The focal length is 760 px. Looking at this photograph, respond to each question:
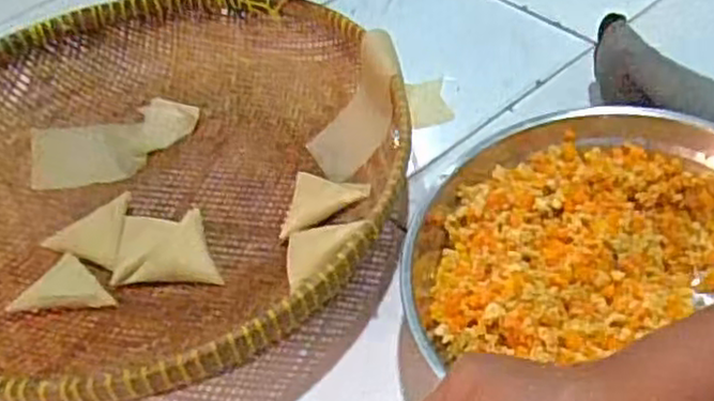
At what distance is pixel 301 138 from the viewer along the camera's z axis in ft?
2.41

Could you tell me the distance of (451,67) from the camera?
2.526ft

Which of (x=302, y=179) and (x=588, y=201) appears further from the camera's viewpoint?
(x=302, y=179)

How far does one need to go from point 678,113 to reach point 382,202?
0.785 ft

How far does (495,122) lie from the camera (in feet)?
2.37

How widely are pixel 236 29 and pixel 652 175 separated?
17.45 inches

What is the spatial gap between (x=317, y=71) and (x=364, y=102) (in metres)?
0.09

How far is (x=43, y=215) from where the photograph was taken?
725 mm

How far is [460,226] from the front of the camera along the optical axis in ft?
1.82

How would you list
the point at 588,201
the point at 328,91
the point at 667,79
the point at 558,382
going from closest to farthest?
1. the point at 558,382
2. the point at 588,201
3. the point at 667,79
4. the point at 328,91

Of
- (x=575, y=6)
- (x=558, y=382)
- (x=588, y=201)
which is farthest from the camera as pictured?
(x=575, y=6)

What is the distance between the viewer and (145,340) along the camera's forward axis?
23.87 inches

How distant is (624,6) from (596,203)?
1.598ft

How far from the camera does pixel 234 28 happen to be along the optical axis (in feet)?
2.58

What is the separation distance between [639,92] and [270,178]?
1.109 ft

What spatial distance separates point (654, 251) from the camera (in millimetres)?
549

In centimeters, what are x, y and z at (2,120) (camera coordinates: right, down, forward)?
(-32.6, -7.7, 75.1)

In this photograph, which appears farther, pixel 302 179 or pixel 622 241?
pixel 302 179

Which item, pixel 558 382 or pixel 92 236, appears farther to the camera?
pixel 92 236

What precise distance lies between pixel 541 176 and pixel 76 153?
1.448ft

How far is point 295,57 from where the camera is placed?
773mm

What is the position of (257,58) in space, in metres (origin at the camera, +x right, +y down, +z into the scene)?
(-0.101, -0.147, 0.793)

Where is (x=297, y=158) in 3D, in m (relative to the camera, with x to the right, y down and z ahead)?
(-0.054, -0.040, 0.721)
